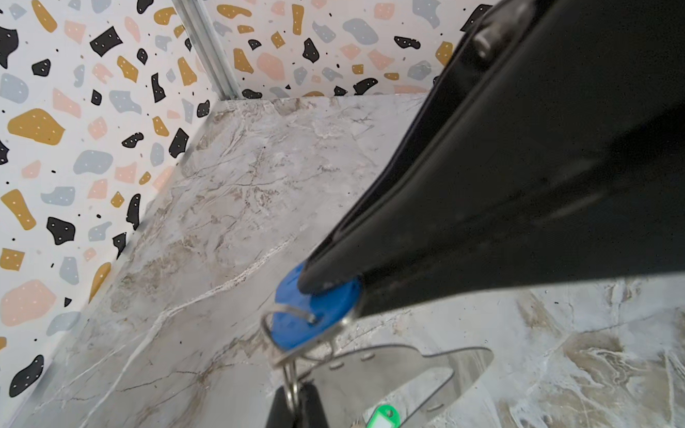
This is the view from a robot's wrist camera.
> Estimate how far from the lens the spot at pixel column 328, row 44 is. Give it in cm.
~61.6 cm
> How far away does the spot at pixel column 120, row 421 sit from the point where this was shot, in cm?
~34.4 cm
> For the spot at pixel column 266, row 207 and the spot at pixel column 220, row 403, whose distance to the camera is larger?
the spot at pixel column 266, row 207
